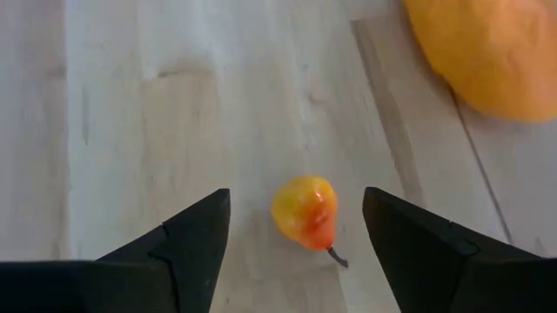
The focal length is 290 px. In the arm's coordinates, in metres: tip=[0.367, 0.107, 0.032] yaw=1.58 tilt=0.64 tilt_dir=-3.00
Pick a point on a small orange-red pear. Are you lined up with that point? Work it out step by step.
Small orange-red pear: at (305, 213)
Going straight down, the gripper lands at: (304, 206)
Offset right in the image ≈ 0.000 m
Offset up in the image ≈ -0.003 m
Image right, in the arm's axes = (cos(yaw), sin(yaw)) = (cos(1.58), sin(1.58)) = (-0.009, 1.000)
Image up, in the arm's axes = (-sin(yaw), cos(yaw)) = (-1.000, -0.009)
Move = offset right · image right + offset up · image up = 0.000 · (-0.009, 1.000) + (-0.003) · (-1.000, -0.009) = (0.003, 0.000) m
Goal = tip + move = (0.367, 0.107) + (0.003, 0.000) = (0.370, 0.107) m
Length of the move = √(0.003² + 0.000²) = 0.003 m
Lined up (within 0.02 m)? 0.003 < 0.02, so yes
